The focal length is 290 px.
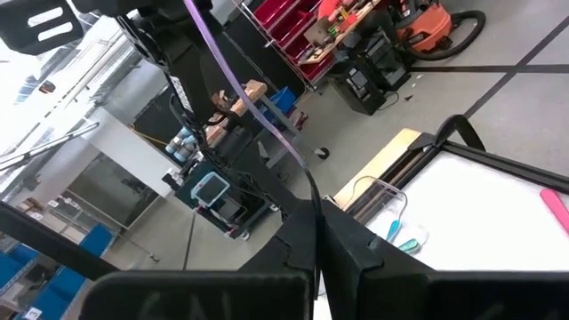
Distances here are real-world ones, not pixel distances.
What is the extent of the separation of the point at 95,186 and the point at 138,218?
825 millimetres

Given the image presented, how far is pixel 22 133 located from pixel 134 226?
2068 millimetres

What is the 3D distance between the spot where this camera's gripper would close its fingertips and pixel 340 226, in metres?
0.029

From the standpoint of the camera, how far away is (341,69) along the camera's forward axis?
2.947 metres

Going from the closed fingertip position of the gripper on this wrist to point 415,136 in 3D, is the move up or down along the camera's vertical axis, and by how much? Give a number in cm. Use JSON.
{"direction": "up", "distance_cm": 8.7}

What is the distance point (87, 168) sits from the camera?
4451mm

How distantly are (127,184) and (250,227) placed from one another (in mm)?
2780

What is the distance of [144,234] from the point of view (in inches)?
199.35

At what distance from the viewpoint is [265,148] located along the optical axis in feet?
11.066

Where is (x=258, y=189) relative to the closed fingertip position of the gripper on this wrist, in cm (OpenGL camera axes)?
(-6.6, -3.9, -47.8)

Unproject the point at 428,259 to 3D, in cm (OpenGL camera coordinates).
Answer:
(26.3, -18.0, -52.6)

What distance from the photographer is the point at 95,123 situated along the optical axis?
436.3 cm

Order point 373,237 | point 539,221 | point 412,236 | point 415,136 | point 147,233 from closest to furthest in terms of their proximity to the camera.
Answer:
point 373,237, point 539,221, point 412,236, point 415,136, point 147,233

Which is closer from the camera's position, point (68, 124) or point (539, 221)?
point (539, 221)

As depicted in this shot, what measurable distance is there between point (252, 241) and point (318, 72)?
235.0 centimetres

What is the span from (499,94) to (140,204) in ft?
16.288

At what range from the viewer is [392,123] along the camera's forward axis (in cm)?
252.9

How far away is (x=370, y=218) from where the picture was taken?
69.9cm

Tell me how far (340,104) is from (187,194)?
2.152m

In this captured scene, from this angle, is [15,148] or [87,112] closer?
[15,148]

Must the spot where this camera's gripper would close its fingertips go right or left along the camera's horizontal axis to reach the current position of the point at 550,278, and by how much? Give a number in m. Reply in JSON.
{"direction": "right", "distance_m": 0.021}

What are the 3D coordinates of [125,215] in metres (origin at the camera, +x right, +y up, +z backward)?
(-2.652, -0.897, -4.737)

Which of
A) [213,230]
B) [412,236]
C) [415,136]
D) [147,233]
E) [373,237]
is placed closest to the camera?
[373,237]

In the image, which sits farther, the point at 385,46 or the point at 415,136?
the point at 385,46

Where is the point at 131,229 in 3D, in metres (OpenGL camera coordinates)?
(-2.631, -1.163, -4.861)

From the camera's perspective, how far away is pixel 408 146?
0.775 meters

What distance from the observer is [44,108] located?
3732mm
